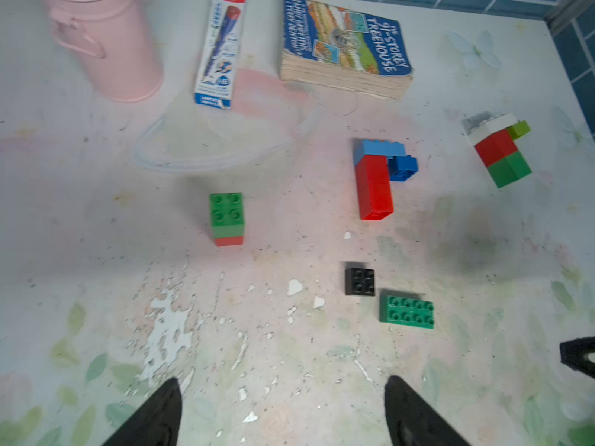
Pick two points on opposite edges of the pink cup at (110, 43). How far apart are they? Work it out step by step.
True size ≈ 8.2 cm
Edge pixels: (76, 55), (149, 31)
Size in the image = sqrt((149 - 76)^2 + (55 - 31)^2) = 77 px
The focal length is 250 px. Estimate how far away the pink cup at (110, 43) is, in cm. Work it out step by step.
Depth = focal length * true size / size in the image = 250 * 8.2 / 77 = 26.6 cm
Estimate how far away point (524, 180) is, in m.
0.43
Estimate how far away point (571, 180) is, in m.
0.45
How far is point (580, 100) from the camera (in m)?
0.53
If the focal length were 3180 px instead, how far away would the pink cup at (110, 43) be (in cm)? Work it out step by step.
Depth = focal length * true size / size in the image = 3180 * 8.2 / 77 = 338.6 cm
